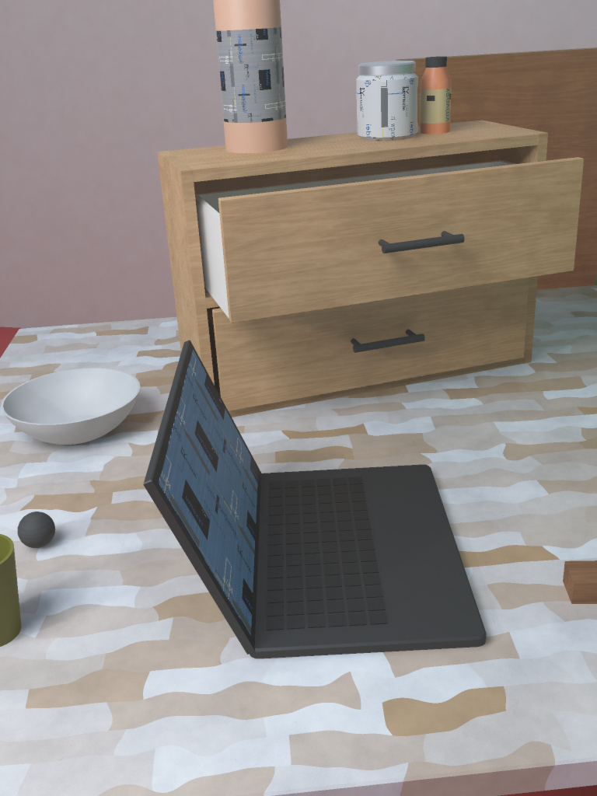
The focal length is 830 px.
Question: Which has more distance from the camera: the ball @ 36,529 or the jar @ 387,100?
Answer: the jar

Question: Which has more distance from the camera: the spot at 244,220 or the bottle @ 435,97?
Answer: the bottle @ 435,97

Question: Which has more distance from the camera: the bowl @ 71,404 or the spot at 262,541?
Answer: the bowl @ 71,404

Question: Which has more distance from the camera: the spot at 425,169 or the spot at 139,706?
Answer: the spot at 425,169

